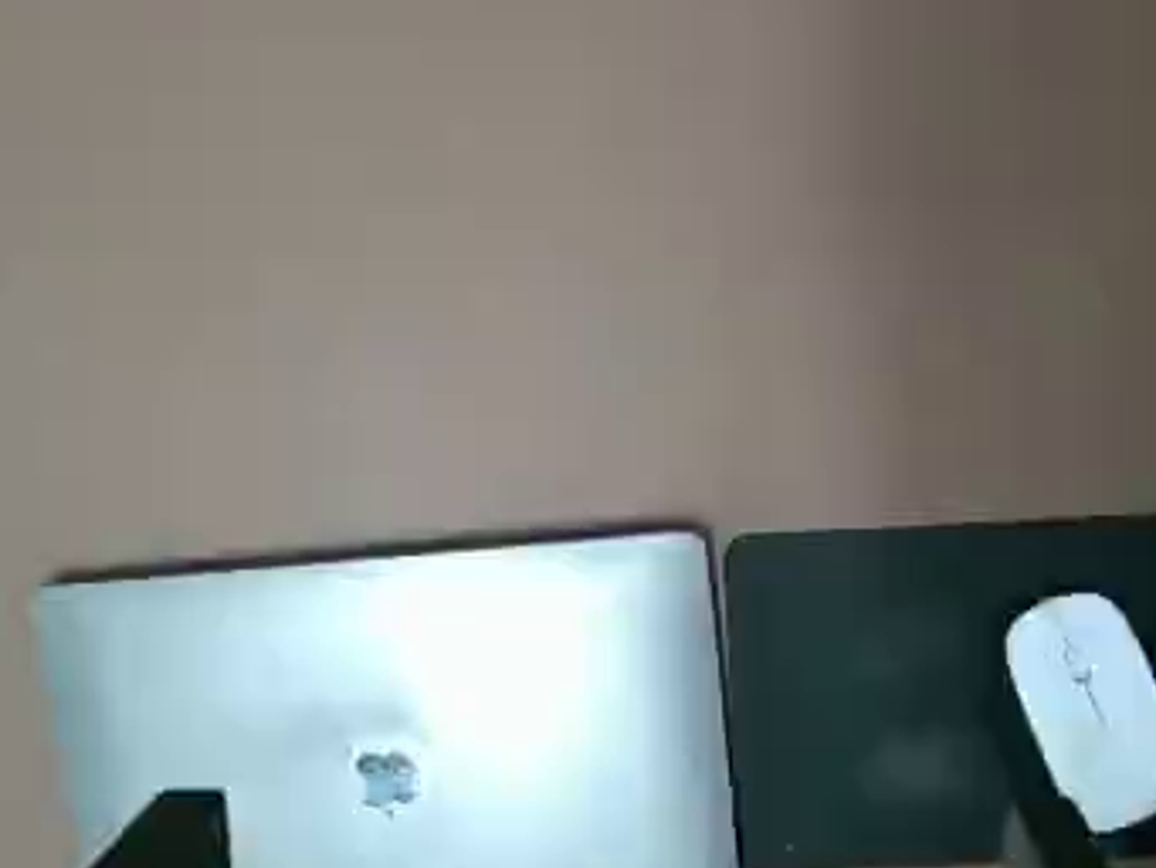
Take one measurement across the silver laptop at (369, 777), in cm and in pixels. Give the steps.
Real size ≈ 30.2 cm
Edge pixels: (74, 803), (722, 748)
Size in pixels = √((722 − 74)² + (803 − 748)²) = 650 px
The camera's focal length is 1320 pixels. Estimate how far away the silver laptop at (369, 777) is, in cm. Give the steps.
Distance from the camera = focal length × real size ÷ size in pixels = 1320 × 30.2 ÷ 650 = 61.3 cm
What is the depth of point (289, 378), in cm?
58.0
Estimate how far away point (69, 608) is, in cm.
59.2
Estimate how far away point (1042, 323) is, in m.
0.572
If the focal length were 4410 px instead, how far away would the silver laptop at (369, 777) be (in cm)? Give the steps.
Distance from the camera = focal length × real size ÷ size in pixels = 4410 × 30.2 ÷ 650 = 204.9 cm
